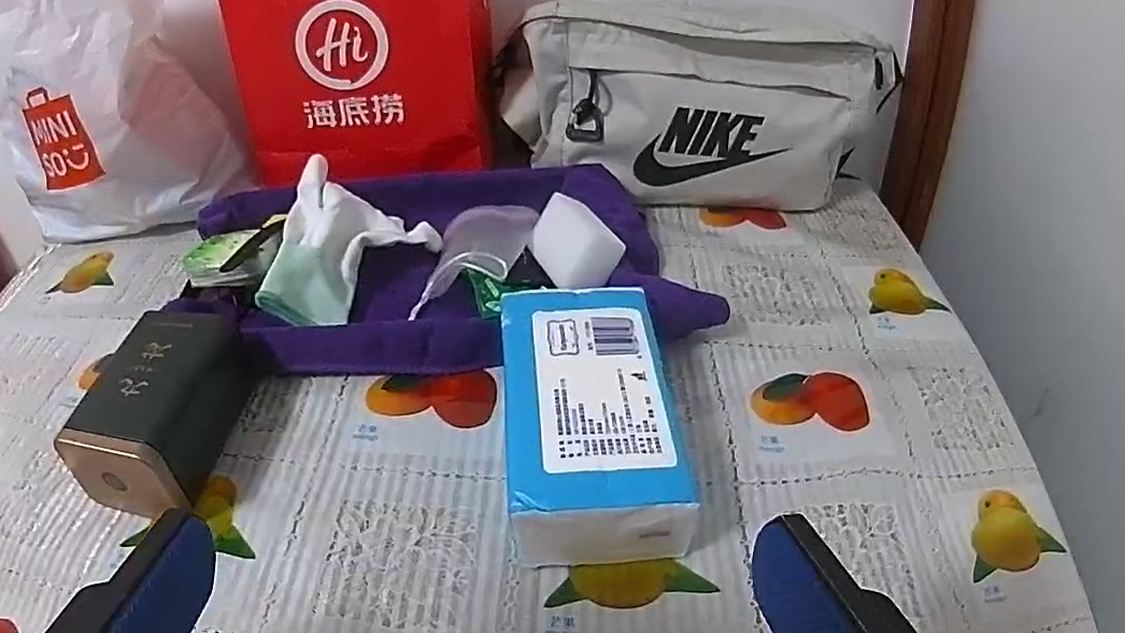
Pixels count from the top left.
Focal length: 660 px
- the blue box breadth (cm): 8.7
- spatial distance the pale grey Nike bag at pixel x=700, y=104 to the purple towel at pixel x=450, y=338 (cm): 30.7
